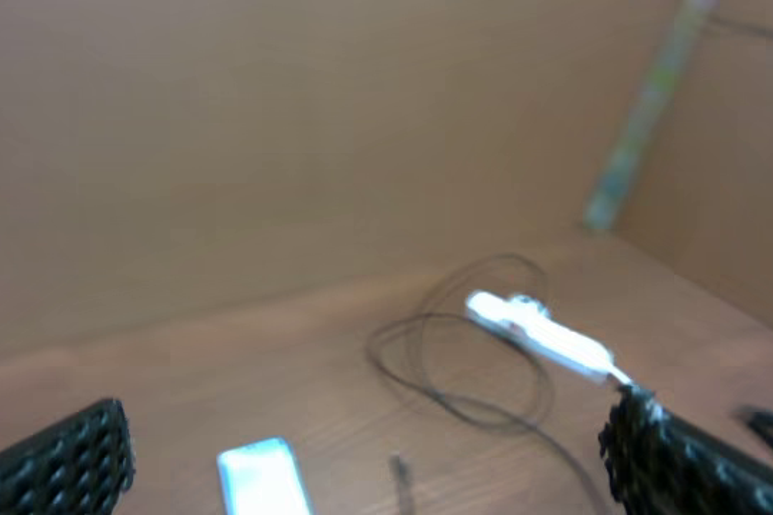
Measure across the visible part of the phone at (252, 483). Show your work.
Actual size: about 8.0 cm
Opposite edges: (223, 489), (298, 474)
Apparent size = sqrt((298 - 223)^2 + (489 - 474)^2) = 76 px
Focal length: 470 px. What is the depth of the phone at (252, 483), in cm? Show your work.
Depth = focal length * actual size / apparent size = 470 * 8.0 / 76 = 49.5 cm
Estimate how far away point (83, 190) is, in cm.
55.2
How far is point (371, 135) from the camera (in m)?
0.69
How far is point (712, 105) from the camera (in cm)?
83.4
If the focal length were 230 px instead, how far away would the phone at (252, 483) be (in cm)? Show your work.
Depth = focal length * actual size / apparent size = 230 * 8.0 / 76 = 24.2 cm
